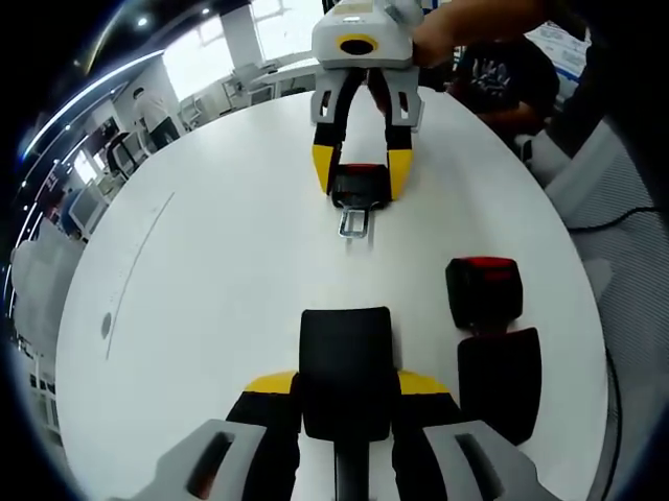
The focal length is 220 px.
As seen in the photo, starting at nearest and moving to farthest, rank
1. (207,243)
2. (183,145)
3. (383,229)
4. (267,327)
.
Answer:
(267,327) < (383,229) < (207,243) < (183,145)

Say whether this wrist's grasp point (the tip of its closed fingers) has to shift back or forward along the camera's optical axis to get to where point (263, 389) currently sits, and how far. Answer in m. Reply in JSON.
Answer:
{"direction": "back", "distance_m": 0.034}

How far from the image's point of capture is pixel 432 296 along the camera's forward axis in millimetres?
147

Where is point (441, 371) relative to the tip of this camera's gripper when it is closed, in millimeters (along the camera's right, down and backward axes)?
(58, 8, -5)

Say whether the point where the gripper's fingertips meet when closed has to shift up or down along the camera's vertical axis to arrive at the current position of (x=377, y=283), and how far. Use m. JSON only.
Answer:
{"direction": "up", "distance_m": 0.047}

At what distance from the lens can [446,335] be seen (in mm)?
132

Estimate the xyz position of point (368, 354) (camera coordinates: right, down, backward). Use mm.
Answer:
(11, 42, -101)

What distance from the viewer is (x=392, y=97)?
0.478 ft

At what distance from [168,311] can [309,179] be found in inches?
8.20

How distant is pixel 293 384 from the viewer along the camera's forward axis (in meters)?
0.089

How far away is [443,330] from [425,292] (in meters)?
0.030

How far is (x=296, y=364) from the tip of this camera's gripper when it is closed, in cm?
4.1

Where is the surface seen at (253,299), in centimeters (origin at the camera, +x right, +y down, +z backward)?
(-7.3, 2.5, -16.4)

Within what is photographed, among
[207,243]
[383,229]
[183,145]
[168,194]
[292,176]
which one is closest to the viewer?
[383,229]

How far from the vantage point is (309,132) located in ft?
0.992

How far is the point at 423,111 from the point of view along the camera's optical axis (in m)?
0.317

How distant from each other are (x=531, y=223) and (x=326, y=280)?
0.701 feet

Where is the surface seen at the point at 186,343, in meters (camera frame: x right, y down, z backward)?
(-0.138, 0.067, -0.148)

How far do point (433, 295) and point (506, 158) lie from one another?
0.841 feet

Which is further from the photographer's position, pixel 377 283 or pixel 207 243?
pixel 207 243

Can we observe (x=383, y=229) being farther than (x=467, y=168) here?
No

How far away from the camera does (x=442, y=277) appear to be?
0.154 meters

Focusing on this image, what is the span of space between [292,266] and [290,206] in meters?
0.072

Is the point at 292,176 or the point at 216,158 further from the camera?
the point at 216,158

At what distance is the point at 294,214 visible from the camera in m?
0.205

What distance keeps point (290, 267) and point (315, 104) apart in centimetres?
15.1

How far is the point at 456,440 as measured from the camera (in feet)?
0.148
